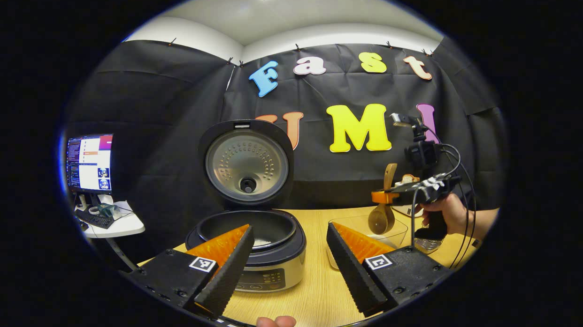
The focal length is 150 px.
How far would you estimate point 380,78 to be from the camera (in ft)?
1.996

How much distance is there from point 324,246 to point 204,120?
100.4 centimetres

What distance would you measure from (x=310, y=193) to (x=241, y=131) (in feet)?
1.899

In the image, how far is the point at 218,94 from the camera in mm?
887

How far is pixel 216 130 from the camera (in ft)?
0.845

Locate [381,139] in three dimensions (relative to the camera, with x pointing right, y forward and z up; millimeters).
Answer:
(445, 634, 134)

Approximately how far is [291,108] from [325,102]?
20.3 centimetres

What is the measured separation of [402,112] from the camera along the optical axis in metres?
0.579

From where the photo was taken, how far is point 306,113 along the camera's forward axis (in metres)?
0.785

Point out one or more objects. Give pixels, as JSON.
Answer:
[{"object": "clear rice container", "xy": [364, 229]}, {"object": "table", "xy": [307, 294]}, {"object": "rice cooker", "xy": [256, 247]}]

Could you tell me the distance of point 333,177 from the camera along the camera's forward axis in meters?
0.722

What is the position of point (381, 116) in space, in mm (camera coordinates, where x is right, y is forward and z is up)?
(458, 625, 271)

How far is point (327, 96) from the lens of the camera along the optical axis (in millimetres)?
733

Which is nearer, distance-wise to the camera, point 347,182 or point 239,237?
point 239,237

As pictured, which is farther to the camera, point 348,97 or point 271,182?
point 348,97

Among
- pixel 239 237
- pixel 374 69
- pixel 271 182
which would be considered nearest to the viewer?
pixel 239 237

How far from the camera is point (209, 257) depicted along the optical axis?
0.071 m

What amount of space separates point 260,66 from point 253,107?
0.431 meters
